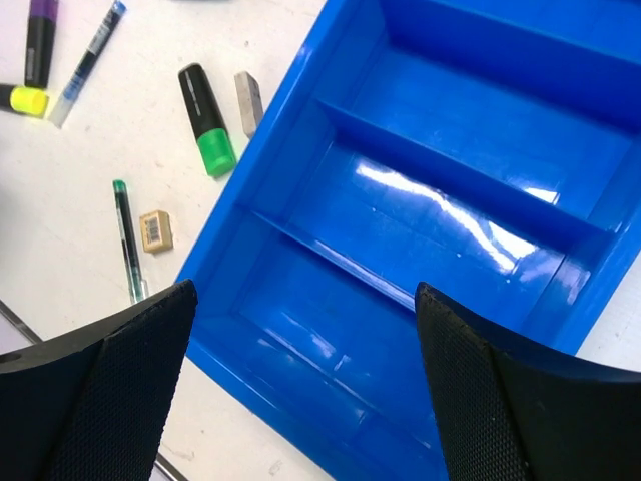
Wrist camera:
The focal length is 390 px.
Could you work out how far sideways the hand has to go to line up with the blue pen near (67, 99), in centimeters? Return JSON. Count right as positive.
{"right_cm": -26}
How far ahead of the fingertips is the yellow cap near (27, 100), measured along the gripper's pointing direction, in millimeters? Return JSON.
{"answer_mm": 291}
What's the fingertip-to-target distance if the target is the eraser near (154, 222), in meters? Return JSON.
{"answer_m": 0.24}
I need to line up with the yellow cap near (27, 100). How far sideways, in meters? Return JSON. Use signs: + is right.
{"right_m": -0.30}
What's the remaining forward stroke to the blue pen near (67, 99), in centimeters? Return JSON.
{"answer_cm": 29}
